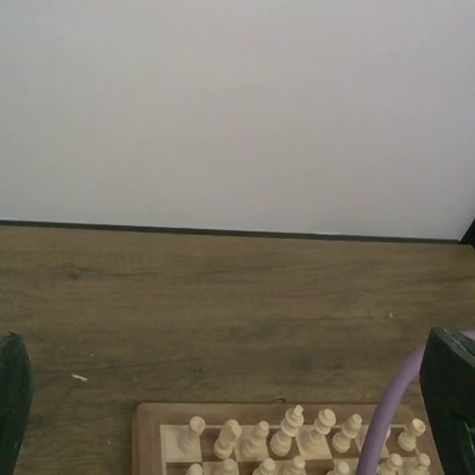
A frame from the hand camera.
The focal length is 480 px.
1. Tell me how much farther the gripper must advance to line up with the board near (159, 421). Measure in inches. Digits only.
8.6
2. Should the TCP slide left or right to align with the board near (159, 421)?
left
